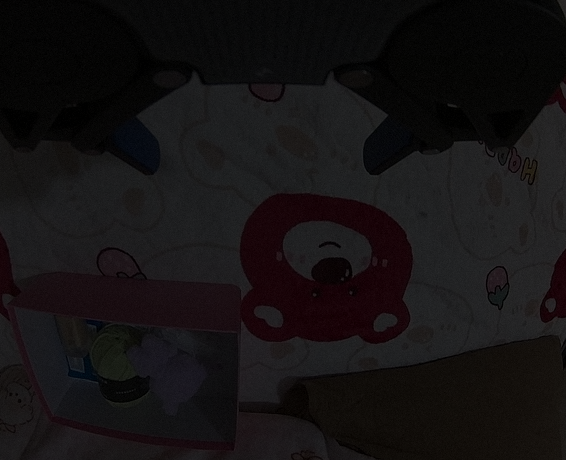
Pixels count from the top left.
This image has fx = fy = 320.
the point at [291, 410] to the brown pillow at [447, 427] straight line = 27 centimetres
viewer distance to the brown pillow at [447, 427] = 41 centimetres
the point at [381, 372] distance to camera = 48 centimetres
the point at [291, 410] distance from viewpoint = 47 centimetres
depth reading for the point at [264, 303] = 43 centimetres
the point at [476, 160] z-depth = 40 centimetres
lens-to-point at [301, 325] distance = 45 centimetres
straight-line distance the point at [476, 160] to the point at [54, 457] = 79 centimetres
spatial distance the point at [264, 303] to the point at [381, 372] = 24 centimetres
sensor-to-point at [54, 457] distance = 30 centimetres
